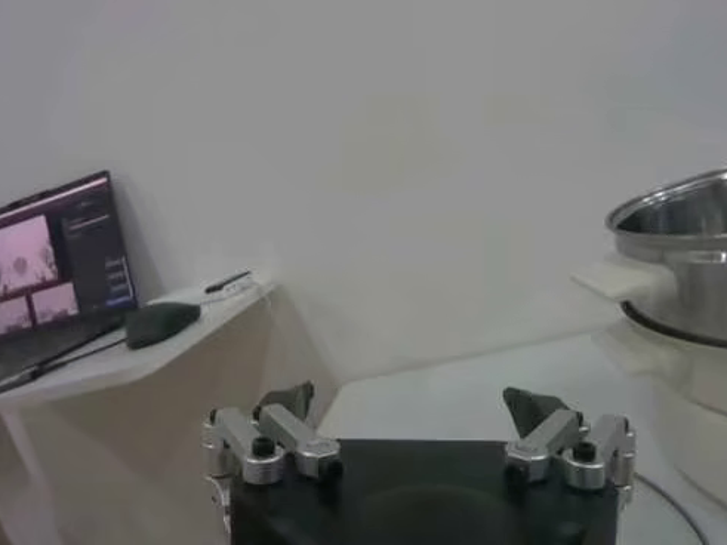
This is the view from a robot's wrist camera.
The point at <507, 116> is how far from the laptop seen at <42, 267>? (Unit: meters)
Roughly 0.846m.

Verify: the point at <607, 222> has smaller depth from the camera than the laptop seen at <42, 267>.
yes

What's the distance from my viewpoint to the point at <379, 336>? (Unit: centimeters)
80.0cm.

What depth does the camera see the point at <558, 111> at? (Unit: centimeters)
It's roughly 66.0cm from the lens.

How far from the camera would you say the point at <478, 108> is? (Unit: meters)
Close to 0.688m.

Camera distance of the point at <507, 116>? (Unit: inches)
Close to 26.8in.

